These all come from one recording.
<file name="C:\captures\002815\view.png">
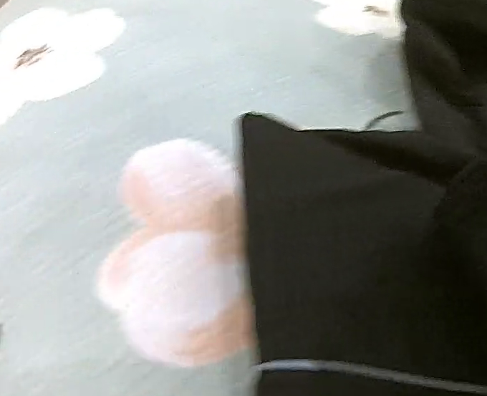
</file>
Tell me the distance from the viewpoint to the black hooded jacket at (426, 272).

8.7 inches

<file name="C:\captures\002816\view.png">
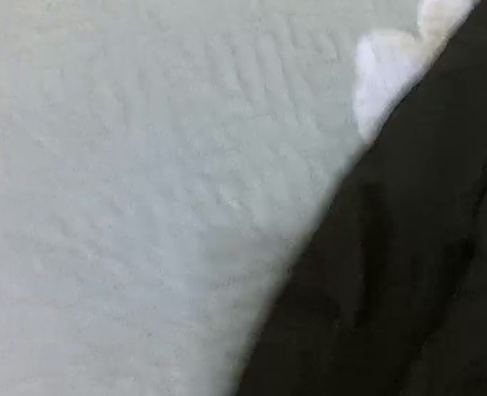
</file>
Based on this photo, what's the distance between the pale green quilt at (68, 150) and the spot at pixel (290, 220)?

2.7 inches

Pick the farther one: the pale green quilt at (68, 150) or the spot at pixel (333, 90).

the spot at pixel (333, 90)

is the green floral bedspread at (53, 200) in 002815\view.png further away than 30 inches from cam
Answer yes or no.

no

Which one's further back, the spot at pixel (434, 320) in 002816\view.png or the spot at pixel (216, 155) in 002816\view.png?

the spot at pixel (216, 155) in 002816\view.png

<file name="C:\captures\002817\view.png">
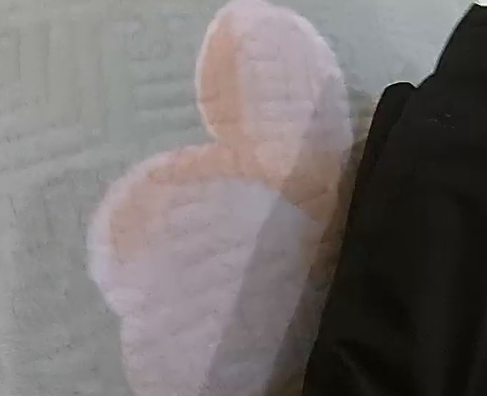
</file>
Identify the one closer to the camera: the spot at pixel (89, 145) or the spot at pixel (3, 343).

the spot at pixel (3, 343)

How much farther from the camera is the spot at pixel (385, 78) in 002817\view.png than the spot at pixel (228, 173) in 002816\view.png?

3.2 inches

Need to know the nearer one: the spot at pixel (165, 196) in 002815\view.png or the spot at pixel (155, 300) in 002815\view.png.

the spot at pixel (155, 300) in 002815\view.png

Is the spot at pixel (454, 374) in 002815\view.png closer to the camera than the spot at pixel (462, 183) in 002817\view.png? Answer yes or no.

no

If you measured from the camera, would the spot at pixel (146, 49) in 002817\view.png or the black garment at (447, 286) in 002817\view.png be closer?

the black garment at (447, 286) in 002817\view.png

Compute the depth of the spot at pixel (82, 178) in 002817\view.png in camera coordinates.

4.7 inches

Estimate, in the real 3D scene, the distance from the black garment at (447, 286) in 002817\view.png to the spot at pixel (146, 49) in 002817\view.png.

4.7 inches

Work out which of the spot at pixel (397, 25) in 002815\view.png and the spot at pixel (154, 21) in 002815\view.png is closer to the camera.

the spot at pixel (154, 21) in 002815\view.png

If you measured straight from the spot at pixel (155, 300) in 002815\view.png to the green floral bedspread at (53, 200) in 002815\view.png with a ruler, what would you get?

4.1 inches

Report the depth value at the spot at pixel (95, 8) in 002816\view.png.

5.3 inches

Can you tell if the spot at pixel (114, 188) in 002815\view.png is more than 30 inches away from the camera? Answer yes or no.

no

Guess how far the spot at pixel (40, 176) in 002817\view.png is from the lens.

4.5 inches

